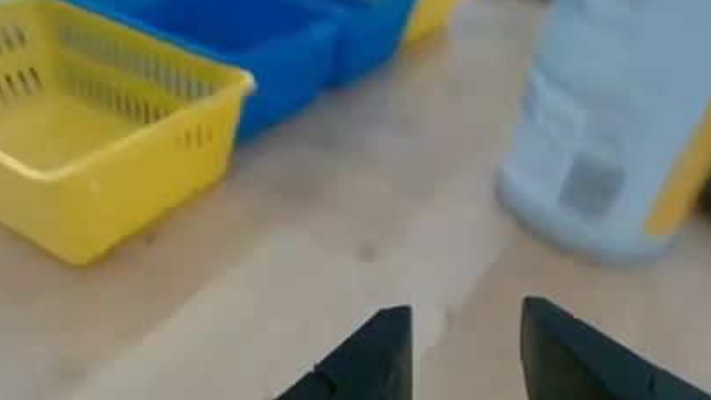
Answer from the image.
From where the picture was taken, the canister at (x=668, y=75) is about 222 mm away.
In camera coordinates, the bins at (x=58, y=120) has a depth of 333 mm.
Point (x=254, y=369) and the bins at (x=58, y=120) sit about 207 mm from each other.
The vector from point (x=113, y=21) to the canister at (x=668, y=75) has a length of 267 mm.
The camera is separated from point (x=706, y=277) by 280 mm.
As the crow flies, point (x=146, y=237) to point (x=706, y=277) is 282 mm.
